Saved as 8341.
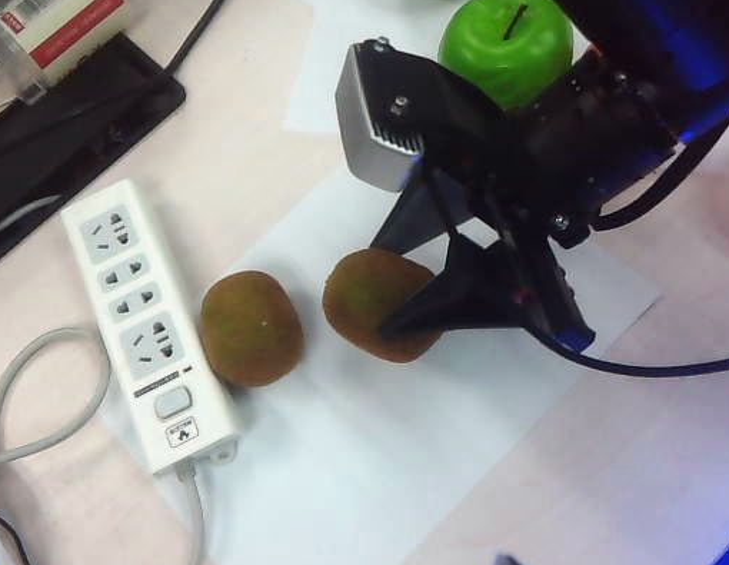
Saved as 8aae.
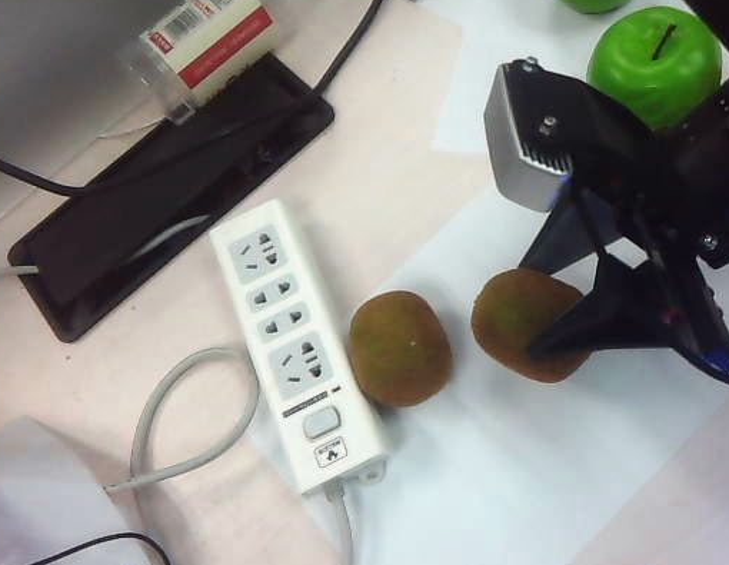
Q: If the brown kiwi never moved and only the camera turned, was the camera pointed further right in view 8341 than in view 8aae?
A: Yes
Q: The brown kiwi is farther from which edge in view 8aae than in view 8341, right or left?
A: Left
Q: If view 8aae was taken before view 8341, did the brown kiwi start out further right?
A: Yes
